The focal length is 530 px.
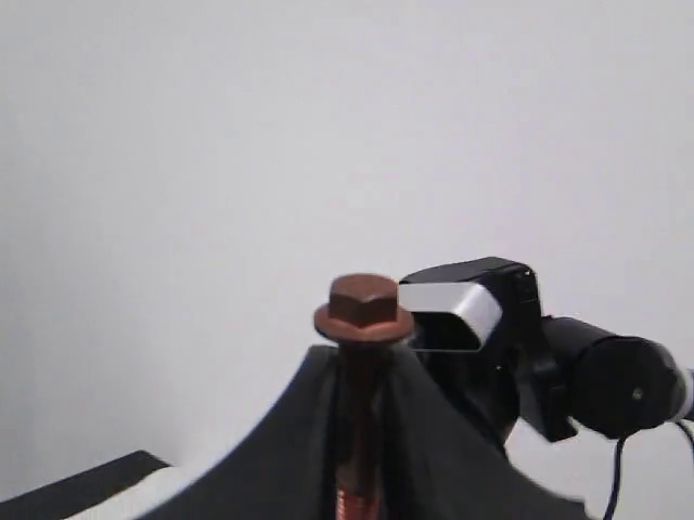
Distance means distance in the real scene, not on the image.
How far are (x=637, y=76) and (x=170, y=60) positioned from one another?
582 mm

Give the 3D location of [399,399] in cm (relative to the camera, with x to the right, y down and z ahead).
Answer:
(0.9, 2.8, 9.2)

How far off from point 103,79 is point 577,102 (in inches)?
25.11

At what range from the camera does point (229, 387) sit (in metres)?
0.759

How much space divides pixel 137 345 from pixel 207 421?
0.505ft

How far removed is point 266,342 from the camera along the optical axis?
2.414 ft

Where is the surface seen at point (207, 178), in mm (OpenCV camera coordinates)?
(-194, -81, 741)

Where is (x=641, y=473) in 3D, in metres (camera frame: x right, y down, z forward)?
(0.316, 0.256, 0.583)

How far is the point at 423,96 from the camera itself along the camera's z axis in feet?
2.114

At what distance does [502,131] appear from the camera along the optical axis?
616mm

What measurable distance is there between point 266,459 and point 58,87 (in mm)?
880

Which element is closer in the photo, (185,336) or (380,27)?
(380,27)

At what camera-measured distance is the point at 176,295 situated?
0.768 meters

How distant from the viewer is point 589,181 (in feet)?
1.930

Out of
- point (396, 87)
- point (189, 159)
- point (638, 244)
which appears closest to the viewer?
point (638, 244)

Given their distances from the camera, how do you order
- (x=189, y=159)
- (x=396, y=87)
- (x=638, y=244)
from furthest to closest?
(x=189, y=159) → (x=396, y=87) → (x=638, y=244)

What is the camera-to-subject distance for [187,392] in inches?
30.77

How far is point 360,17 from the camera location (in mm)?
665

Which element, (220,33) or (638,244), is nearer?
(638,244)

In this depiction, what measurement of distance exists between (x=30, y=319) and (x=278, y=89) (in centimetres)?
53.1

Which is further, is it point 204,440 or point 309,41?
point 204,440

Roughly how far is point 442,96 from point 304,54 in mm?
191

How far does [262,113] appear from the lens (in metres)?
0.713
